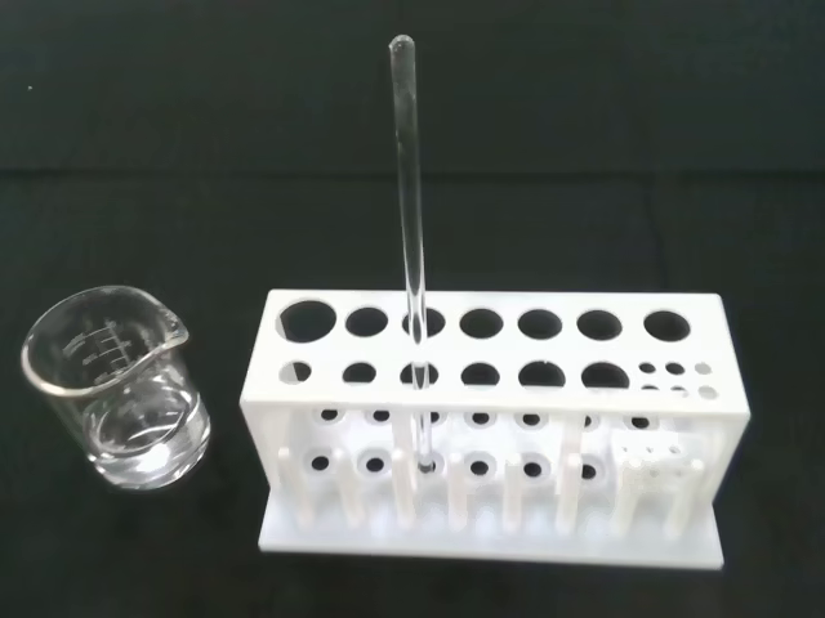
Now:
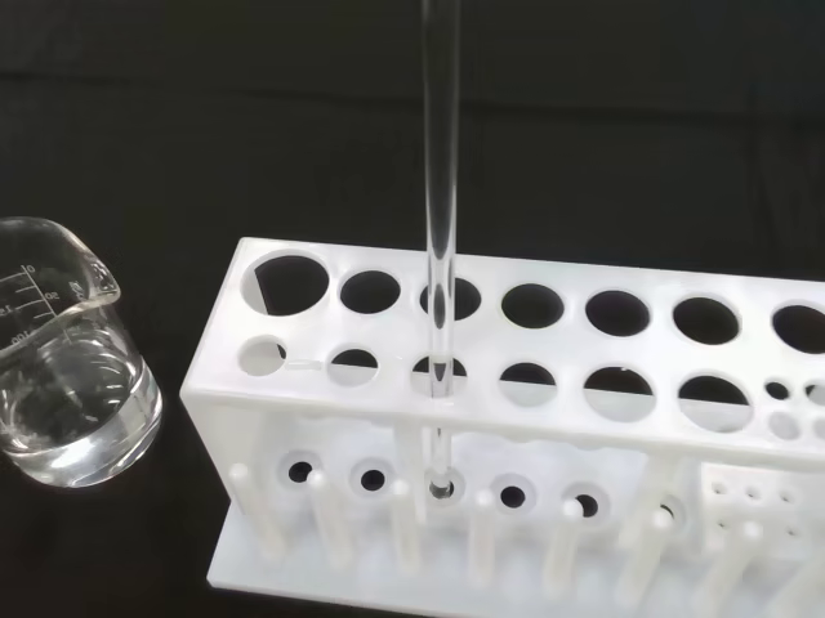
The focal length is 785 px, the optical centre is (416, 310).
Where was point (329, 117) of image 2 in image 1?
[315, 192]
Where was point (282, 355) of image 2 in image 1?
[309, 371]
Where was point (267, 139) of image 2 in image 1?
[267, 213]
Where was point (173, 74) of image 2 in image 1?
[184, 164]
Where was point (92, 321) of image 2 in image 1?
[160, 359]
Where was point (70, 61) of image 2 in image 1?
[97, 158]
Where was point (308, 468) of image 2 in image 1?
[326, 460]
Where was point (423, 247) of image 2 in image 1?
[403, 288]
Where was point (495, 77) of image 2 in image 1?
[446, 152]
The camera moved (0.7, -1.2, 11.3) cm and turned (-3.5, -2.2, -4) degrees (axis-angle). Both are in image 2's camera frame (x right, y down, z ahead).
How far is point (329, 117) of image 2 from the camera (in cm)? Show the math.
Match in image 1: (315, 192)
Lens distortion: small
With the camera's turn undone = (315, 192) rotated by (3.5, 2.2, 4) degrees = (355, 137)
Parallax in x = 355 - 329 = 26 px
Pixels from centre = 355 - 416 = -61 px
Depth = (focal length * move right - pixels from centre * move ahead) / parallax = (785 * 0.7 - (-61) * 11.3) / 26 = (549.5 - (-689.3)) / 26 = 1238.8 / 26 = 47.6 cm
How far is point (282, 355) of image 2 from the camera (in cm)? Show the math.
Match in image 1: (309, 371)
Lens distortion: small
With the camera's turn undone = (309, 371) rotated by (3.5, 2.2, 4) degrees = (337, 316)
Parallax in x = 337 - 282 = 55 px
Pixels from centre = 337 - 416 = -79 px
Depth = (focal length * move right - pixels from centre * move ahead) / parallax = (785 * 0.7 - (-79) * 11.3) / 55 = (549.5 - (-892.7)) / 55 = 1442.2 / 55 = 26.2 cm
